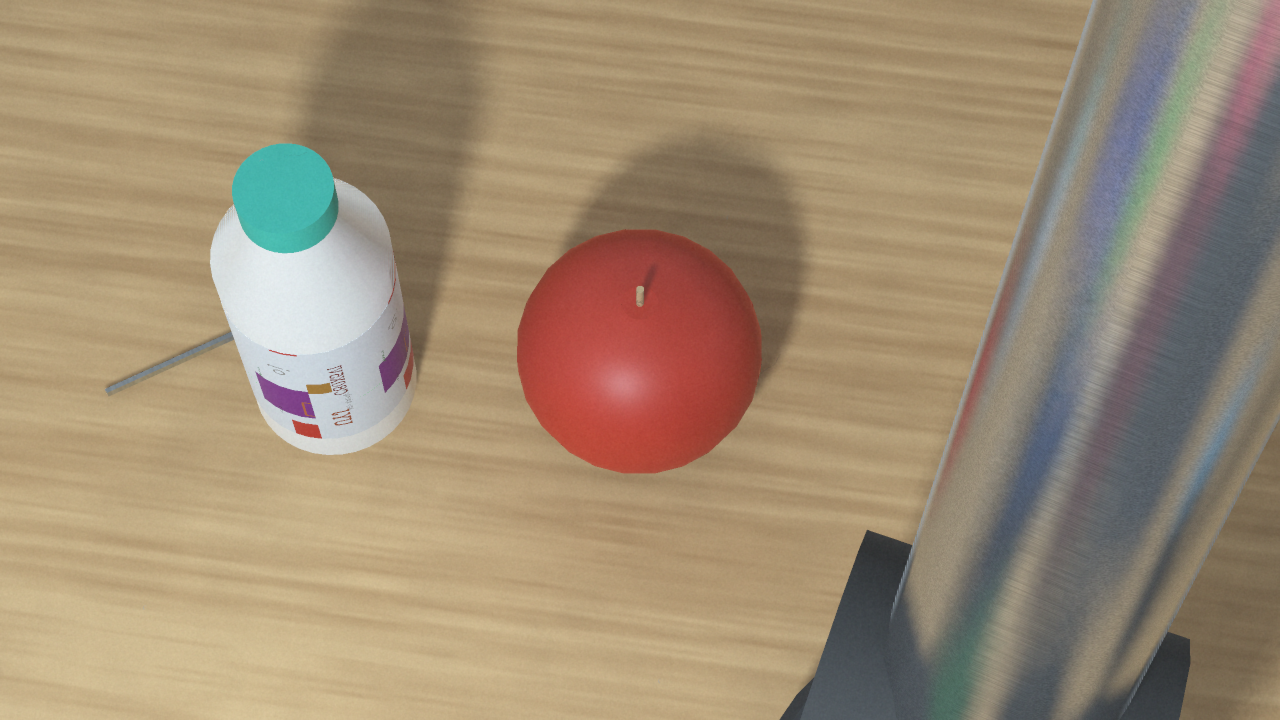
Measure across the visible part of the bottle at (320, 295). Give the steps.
Actual span: about 5.4 cm
Opposite edges: (230, 327), (396, 269)
Apparent span = sqrt((396 - 230)^2 + (327 - 269)^2) = 176 px
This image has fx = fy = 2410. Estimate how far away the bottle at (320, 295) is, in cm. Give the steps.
Depth = focal length * actual span / apparent span = 2410 * 5.4 / 176 = 73.9 cm
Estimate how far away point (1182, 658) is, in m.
0.640
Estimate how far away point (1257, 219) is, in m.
0.432
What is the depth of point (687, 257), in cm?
78.1
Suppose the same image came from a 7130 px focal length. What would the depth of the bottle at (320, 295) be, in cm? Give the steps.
Depth = focal length * actual span / apparent span = 7130 * 5.4 / 176 = 218.8 cm
